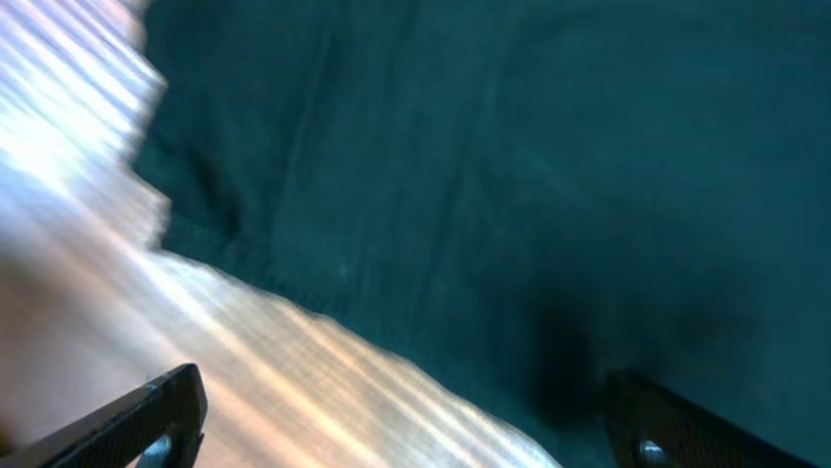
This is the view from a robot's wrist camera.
### how much the gripper must go left-right, up-down and front-back for touching the black garment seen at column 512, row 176? Use a full sentence.
Relative to the gripper's fingertips, the black garment is positioned 34 millimetres to the right, 29 millimetres up and 66 millimetres forward.

